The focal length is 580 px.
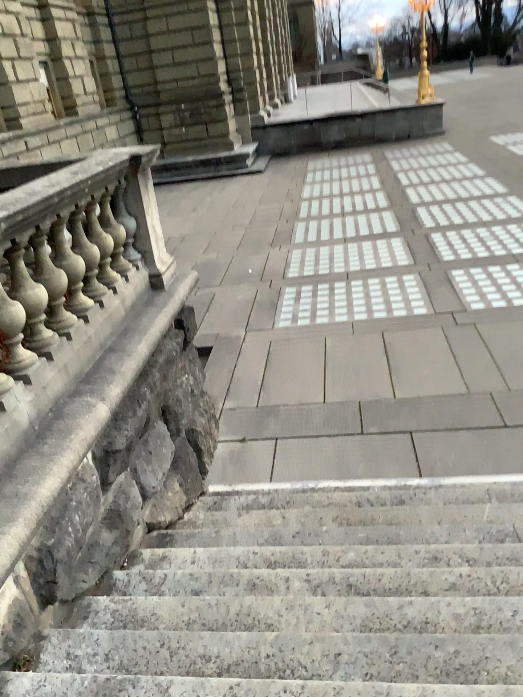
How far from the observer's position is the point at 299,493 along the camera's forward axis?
15.3ft

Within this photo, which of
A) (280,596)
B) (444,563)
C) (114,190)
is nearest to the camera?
(280,596)

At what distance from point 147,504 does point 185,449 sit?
79 cm

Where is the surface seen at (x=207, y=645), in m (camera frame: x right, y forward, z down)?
(-0.22, 2.39, 1.26)

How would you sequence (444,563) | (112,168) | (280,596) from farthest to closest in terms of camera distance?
(112,168) > (444,563) > (280,596)

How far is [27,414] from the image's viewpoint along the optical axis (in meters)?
2.85

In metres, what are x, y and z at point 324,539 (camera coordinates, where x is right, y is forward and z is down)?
(0.39, 3.55, 1.22)

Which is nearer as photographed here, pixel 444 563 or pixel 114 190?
pixel 444 563

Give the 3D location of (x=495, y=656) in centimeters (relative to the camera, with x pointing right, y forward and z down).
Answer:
(89, 217, 119)

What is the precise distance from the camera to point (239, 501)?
177 inches

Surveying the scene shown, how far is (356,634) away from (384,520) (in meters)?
1.51

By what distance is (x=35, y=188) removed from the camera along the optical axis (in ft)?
10.2

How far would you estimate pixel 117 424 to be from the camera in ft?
11.4

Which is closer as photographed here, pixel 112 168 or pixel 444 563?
pixel 444 563

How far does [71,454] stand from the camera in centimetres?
276

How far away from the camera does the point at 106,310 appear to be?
3.91 m

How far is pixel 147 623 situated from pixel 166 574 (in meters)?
0.56

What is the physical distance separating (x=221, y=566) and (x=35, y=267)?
1.95m

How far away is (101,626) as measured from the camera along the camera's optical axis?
259 cm

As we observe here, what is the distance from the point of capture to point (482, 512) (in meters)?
3.77

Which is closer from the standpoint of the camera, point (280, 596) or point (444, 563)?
point (280, 596)

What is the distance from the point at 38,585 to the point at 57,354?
4.01ft

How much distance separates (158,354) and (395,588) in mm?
2212
